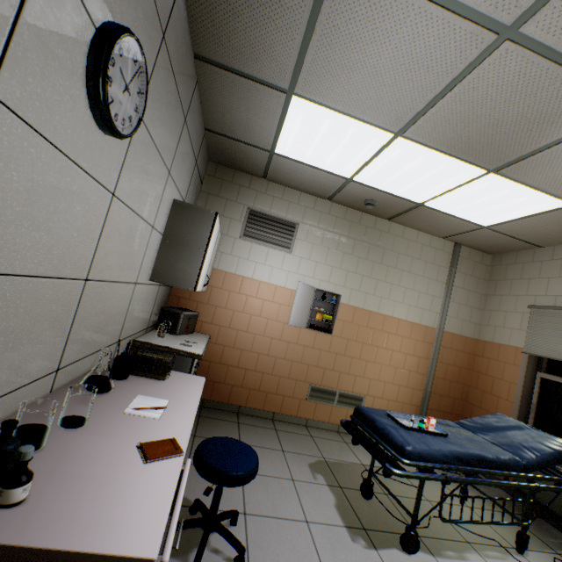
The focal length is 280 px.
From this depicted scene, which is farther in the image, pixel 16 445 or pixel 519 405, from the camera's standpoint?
pixel 519 405

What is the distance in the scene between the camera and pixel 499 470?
2.32 metres

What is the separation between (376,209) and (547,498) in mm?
3865

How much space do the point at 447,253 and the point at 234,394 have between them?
3997 millimetres

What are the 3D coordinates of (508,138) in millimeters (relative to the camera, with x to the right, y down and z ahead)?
(1779, -1114, 2193)

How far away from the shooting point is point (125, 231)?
1826 mm

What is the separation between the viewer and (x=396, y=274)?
4.41 metres

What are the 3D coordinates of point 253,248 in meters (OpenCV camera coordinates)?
(-0.40, -0.47, 4.02)

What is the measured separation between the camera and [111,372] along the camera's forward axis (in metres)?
1.82

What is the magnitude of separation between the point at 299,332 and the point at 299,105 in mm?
2815

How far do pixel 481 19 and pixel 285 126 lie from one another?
164cm

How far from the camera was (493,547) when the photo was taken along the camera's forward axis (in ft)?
8.12

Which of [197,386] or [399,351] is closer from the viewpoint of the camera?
[197,386]

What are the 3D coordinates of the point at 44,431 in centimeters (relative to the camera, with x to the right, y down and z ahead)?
(-88, 56, 104)

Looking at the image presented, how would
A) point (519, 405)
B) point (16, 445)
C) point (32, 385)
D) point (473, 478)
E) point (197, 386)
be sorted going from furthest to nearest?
point (519, 405), point (473, 478), point (197, 386), point (32, 385), point (16, 445)

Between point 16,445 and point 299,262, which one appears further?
point 299,262

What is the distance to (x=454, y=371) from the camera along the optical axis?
453cm

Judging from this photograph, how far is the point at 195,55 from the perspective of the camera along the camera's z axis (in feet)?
7.22

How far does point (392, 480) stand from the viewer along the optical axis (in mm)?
3158

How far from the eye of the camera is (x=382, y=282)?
14.3 ft

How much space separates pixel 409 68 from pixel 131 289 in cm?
253

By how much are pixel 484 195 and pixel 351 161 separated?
1.49m

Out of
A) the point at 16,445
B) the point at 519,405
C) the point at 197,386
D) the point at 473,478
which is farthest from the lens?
the point at 519,405
